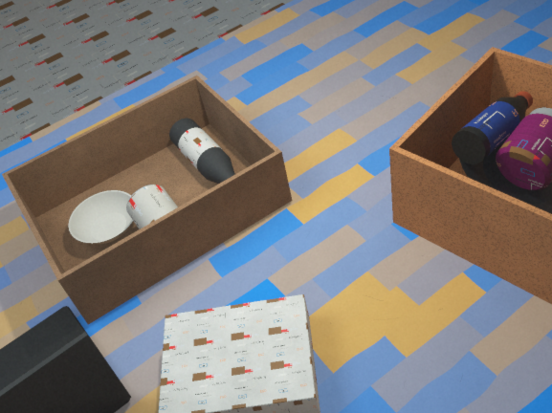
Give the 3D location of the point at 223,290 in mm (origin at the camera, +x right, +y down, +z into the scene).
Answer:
(-84, 134, 1046)

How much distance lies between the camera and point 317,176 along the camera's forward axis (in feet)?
3.887

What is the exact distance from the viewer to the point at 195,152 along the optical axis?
3.931 ft

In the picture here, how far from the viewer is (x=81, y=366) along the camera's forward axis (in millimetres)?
808

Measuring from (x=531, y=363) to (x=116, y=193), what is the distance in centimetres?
75.2

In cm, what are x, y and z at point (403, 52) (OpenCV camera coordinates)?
(27.9, -33.9, 140.0)

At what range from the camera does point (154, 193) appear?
1091 mm

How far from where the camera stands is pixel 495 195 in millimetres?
865

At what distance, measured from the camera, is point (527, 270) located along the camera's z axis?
3.015 ft

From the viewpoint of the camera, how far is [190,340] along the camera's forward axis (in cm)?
91.9

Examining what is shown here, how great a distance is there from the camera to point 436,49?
1.387 metres

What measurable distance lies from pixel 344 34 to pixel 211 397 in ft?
3.059
